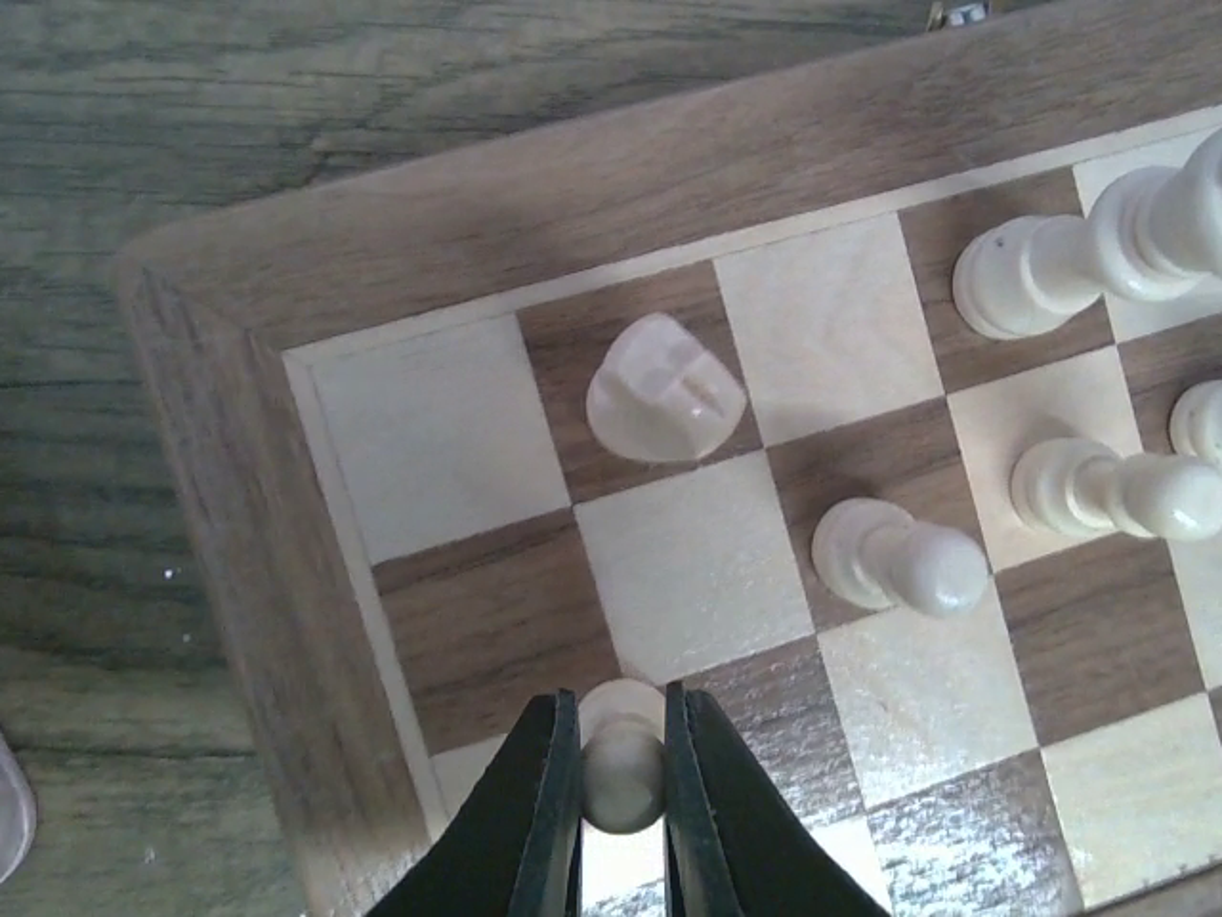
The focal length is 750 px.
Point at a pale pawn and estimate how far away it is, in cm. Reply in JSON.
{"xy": [1075, 488], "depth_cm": 10.8}
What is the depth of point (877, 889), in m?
0.12
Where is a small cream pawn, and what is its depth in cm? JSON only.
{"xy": [881, 558], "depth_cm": 9.9}
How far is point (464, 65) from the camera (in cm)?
13.2
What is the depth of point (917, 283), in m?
0.12
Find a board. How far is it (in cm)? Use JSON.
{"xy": [371, 348], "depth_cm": 10.8}
